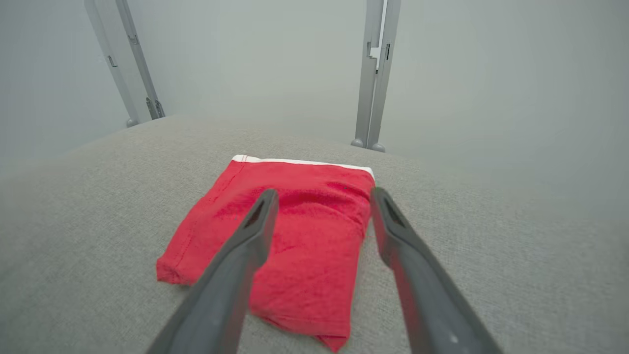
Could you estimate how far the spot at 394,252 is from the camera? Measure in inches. The camera is 3.2 in from the spot at 394,252.
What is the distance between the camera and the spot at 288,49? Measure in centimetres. The spot at 288,49 sits about 71.2 cm away.
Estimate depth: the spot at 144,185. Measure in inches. Approximately 12.6 in.
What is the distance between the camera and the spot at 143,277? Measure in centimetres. Estimated at 21.1 cm.
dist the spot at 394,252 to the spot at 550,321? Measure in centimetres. 19.7 cm or so.
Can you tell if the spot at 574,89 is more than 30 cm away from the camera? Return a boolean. True
